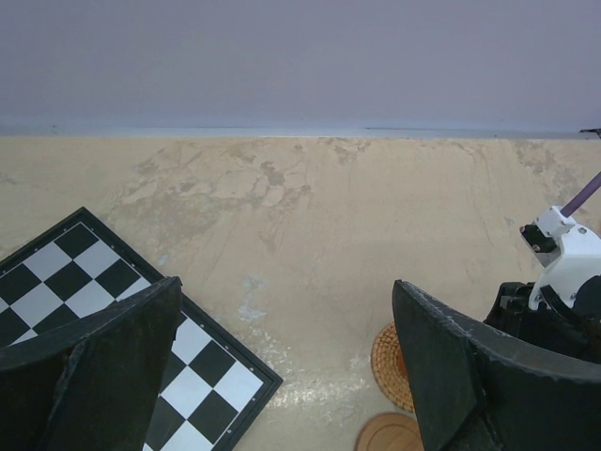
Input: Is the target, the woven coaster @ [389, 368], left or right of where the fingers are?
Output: right
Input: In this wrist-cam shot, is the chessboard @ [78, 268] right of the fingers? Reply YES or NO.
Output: NO.
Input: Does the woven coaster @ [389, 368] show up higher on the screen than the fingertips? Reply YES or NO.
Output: NO.
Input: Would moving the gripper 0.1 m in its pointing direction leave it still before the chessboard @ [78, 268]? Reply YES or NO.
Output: YES.
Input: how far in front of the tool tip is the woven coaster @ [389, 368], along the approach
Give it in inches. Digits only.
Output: 3.1
